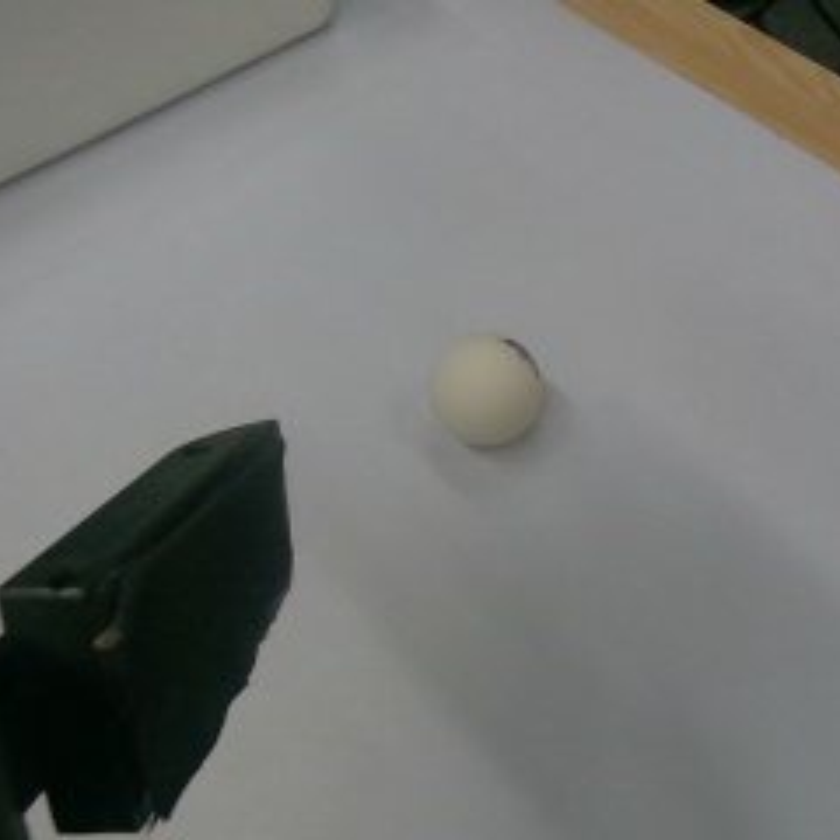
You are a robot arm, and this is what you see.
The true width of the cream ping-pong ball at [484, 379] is 3.8 centimeters.
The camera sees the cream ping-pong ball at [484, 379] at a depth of 25.4 centimeters.
